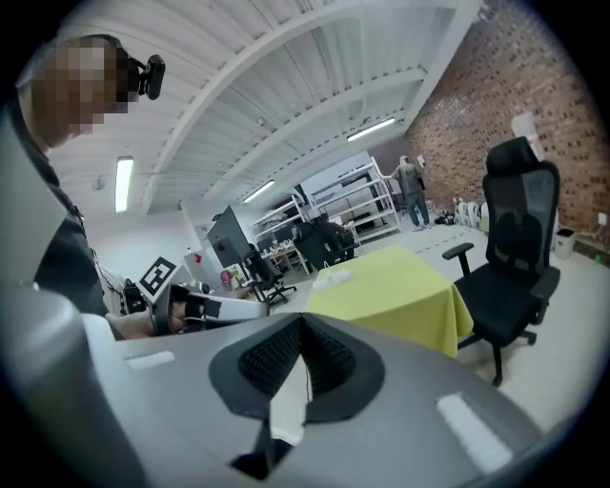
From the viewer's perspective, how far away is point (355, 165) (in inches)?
221.39

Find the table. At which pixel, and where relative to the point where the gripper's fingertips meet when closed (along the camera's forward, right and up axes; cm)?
(390, 285), offset (42.2, 36.8, -12.9)

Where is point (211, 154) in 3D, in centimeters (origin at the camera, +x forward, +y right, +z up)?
(204.4, -162.7, 153.7)

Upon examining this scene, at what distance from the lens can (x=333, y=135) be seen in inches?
123.88

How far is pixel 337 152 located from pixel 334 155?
0.155 meters

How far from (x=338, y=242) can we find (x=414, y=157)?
3.551 metres

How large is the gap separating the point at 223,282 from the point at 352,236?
282.8cm

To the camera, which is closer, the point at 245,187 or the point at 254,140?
the point at 254,140

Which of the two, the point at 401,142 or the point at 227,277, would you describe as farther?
the point at 401,142

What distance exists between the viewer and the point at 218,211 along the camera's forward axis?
3.706m

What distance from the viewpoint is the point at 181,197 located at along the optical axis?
271.3 centimetres

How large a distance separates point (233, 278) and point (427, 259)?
3.649 metres

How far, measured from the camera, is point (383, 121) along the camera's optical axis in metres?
2.308

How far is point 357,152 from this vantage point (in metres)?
3.573

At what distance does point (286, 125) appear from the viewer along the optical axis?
213.6cm

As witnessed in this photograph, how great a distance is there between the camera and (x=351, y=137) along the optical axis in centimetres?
266.7

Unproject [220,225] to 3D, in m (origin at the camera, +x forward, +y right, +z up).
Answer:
(1.896, -1.193, 0.237)

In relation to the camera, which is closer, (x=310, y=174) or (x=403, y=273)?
(x=403, y=273)
